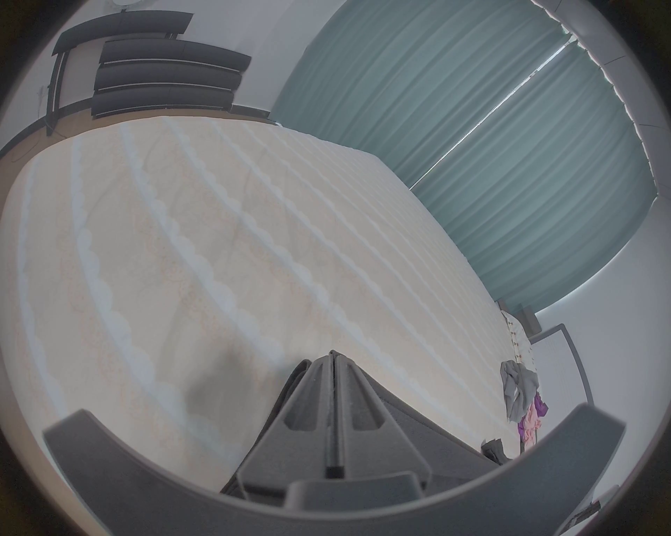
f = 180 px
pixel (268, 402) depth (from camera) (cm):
10.8
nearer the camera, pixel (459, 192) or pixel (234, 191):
pixel (234, 191)
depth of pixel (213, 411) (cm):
8.4
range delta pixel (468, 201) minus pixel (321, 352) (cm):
101.9
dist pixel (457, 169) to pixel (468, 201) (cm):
26.5
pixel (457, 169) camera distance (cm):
111.6
